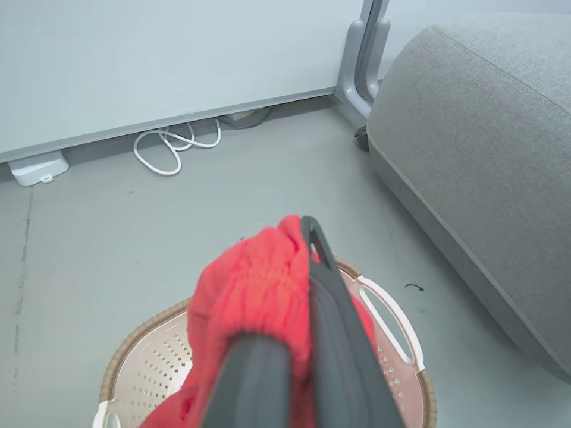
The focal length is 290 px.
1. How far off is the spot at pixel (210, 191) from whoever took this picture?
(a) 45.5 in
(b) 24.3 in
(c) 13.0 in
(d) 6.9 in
(b)
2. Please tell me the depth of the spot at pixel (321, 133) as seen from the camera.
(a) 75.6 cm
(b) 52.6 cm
(a)
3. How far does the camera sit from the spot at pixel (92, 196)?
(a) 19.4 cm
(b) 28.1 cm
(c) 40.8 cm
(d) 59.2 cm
(d)
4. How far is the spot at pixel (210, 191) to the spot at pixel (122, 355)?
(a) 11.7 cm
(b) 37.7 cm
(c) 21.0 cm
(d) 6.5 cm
(b)
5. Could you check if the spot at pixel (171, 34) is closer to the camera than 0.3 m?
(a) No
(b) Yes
(a)
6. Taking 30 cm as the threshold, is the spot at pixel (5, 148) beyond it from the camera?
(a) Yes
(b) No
(a)
